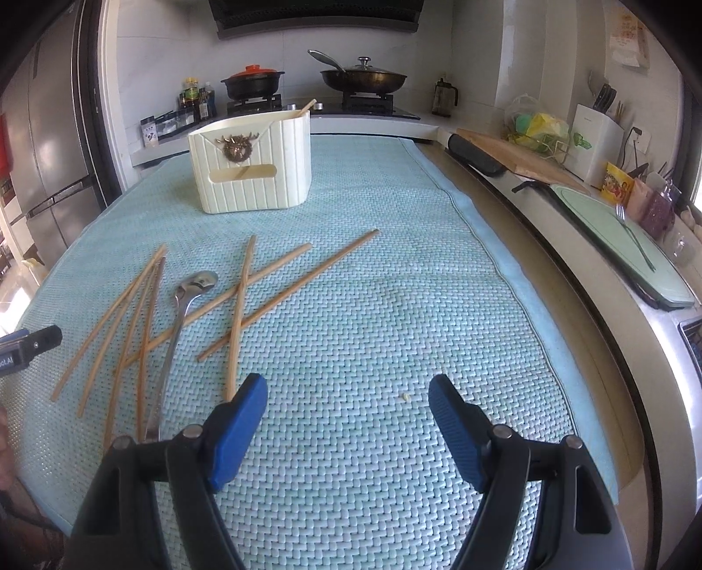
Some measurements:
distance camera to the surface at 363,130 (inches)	26
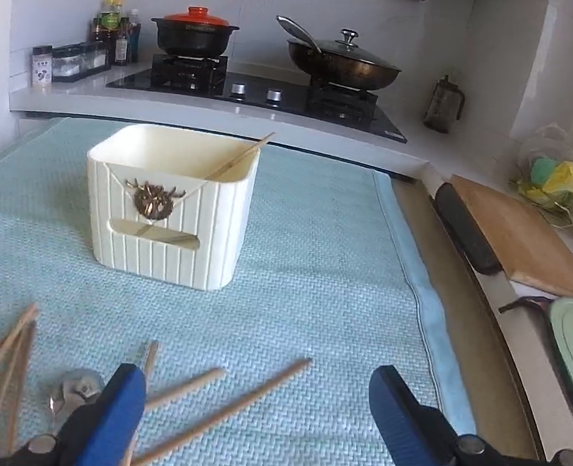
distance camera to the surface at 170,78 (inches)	37
